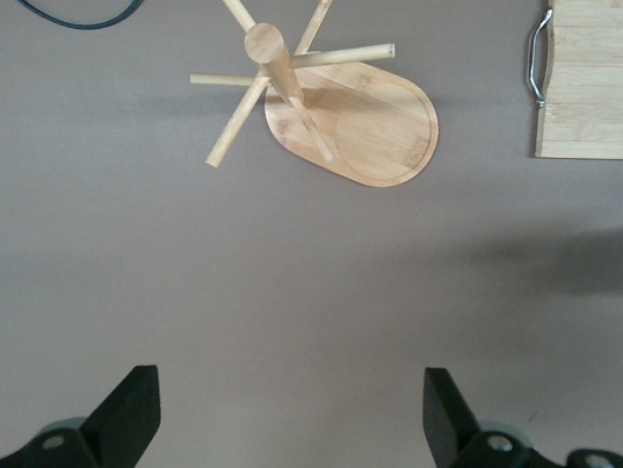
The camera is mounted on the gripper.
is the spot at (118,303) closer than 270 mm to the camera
Nope

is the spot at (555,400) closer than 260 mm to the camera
Nope

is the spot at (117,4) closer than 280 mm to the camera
Nope

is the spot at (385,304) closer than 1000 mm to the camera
Yep

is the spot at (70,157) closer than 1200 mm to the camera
Yep

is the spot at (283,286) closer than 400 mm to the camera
Nope

